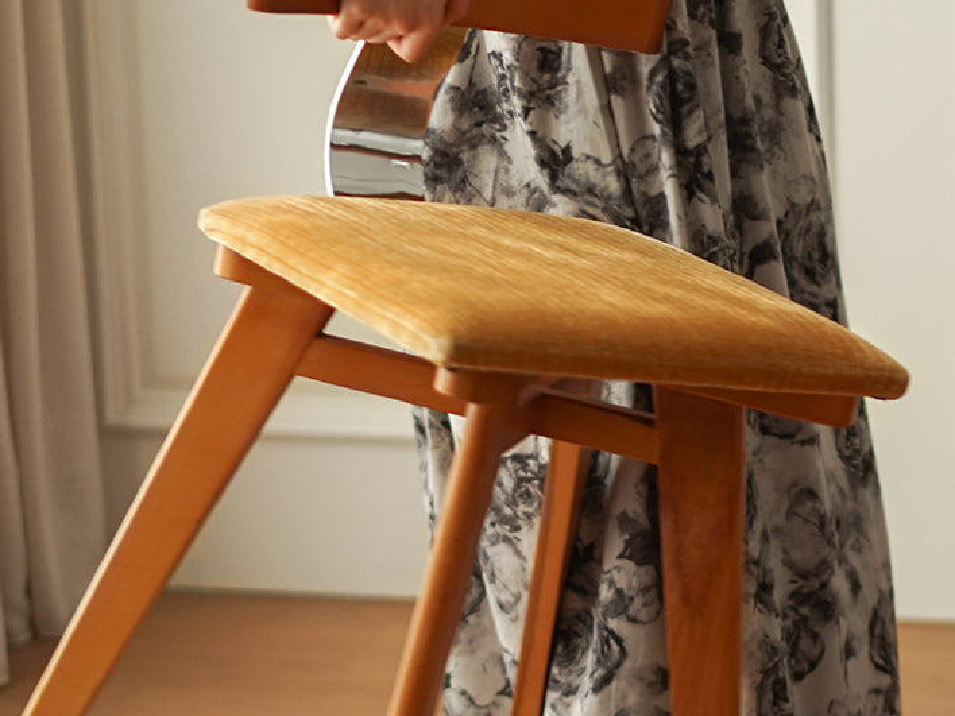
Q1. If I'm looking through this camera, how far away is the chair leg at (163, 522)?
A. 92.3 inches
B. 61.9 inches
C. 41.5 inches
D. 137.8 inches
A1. B.

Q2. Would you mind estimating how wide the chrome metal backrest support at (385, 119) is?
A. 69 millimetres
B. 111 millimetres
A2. A.

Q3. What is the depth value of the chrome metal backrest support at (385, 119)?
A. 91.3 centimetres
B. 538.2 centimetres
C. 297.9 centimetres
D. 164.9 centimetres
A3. D.

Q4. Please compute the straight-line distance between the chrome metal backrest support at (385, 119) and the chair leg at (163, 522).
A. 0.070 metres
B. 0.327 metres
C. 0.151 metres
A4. B.

